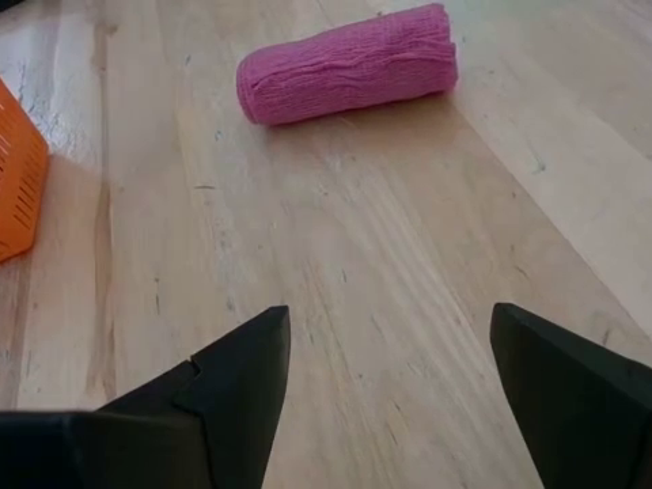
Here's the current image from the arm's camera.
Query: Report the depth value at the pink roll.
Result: ~0.206 m.
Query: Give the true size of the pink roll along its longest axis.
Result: ~0.106 m.
